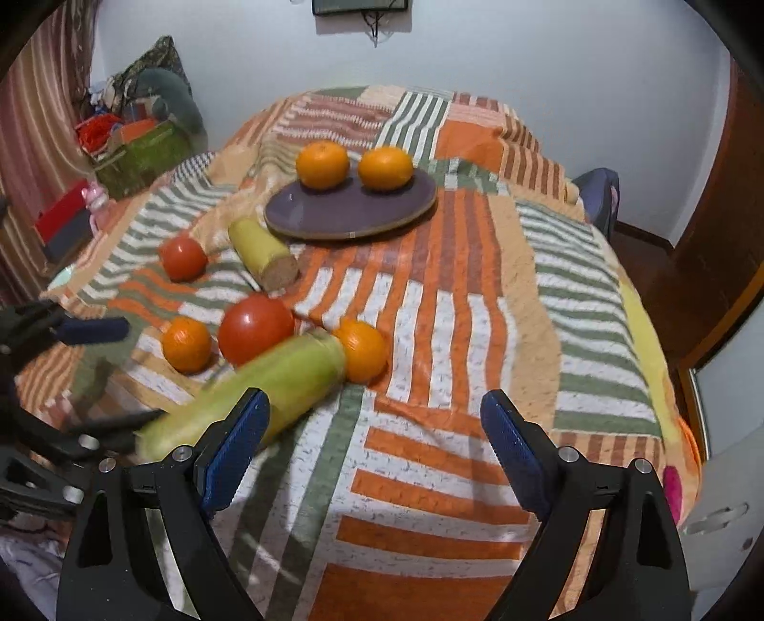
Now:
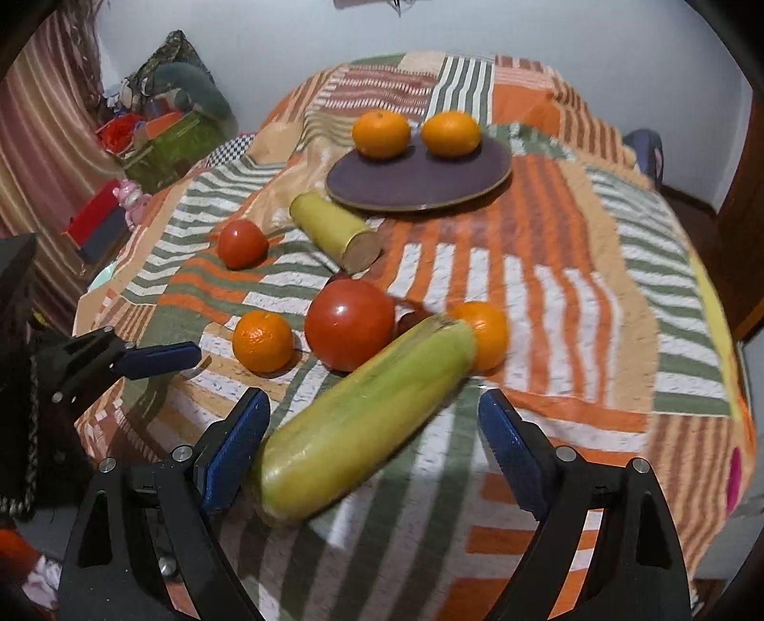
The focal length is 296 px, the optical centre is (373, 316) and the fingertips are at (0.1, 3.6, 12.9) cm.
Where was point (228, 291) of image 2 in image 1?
[167, 300]
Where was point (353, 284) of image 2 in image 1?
[262, 301]
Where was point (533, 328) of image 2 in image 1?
[419, 346]
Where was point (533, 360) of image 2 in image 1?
[415, 375]
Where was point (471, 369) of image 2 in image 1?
[342, 378]
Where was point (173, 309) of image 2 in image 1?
[119, 312]
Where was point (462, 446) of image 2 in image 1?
[337, 443]
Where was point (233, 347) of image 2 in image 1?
[162, 347]
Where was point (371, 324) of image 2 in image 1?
[268, 336]
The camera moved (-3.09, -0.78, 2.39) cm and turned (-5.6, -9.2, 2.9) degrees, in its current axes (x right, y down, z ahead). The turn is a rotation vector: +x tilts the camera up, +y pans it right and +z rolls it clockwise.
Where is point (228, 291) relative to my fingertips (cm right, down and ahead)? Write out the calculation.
Match in image 1: (167, 300)
Lens distortion: too large to triangulate
Depth ≈ 22.3 cm
Right of the camera ≈ -12.0 cm
Down from the camera ≈ -2.1 cm
From the fingertips = (right, down, depth) − fingertips = (-12.0, -2.1, 22.3) − (0.1, 3.6, 12.9) = (-12.1, -5.7, 9.4) cm
Between the fingers? no
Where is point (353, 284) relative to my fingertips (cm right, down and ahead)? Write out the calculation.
Match in image 1: (262, 301)
Lens distortion: too large to triangulate
Depth ≈ 15.0 cm
Right of the camera = (x − centre x) × depth ÷ focal length = (353 − 373) × 15.0 ÷ 296 = -1.0 cm
Down from the camera = (y − centre y) × depth ÷ focal length = (284 − 316) × 15.0 ÷ 296 = -1.6 cm
From the fingertips = (right, down, depth) − fingertips = (-1.0, -1.6, 15.0) − (0.1, 3.6, 12.9) = (-1.1, -5.2, 2.1) cm
Between the fingers? no
